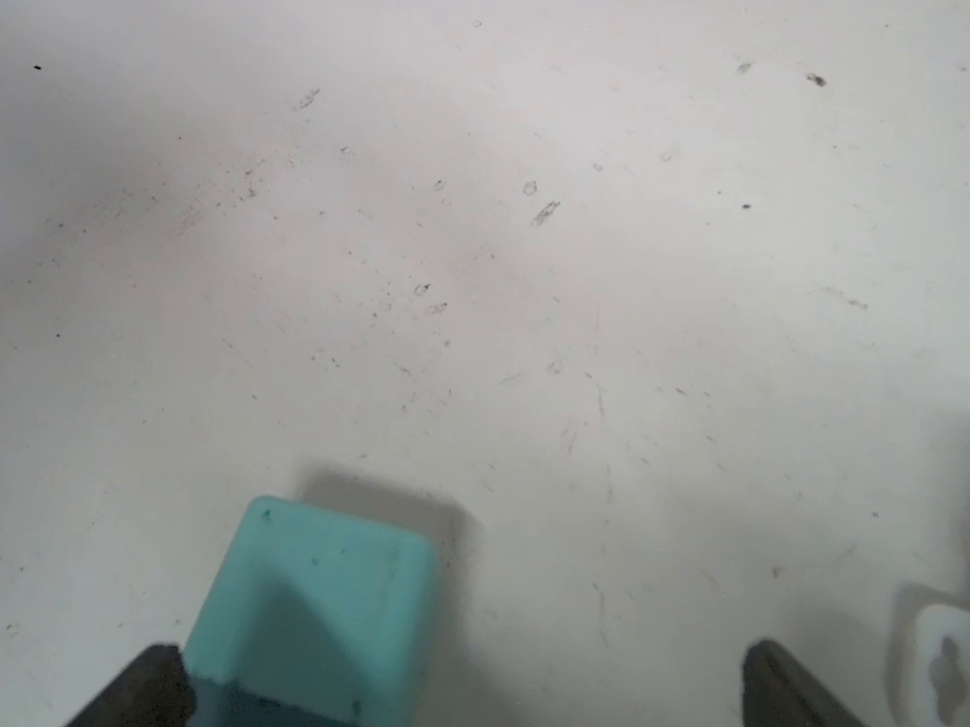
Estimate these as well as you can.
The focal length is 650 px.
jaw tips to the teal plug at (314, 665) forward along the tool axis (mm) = 12
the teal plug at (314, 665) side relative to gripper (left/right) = left
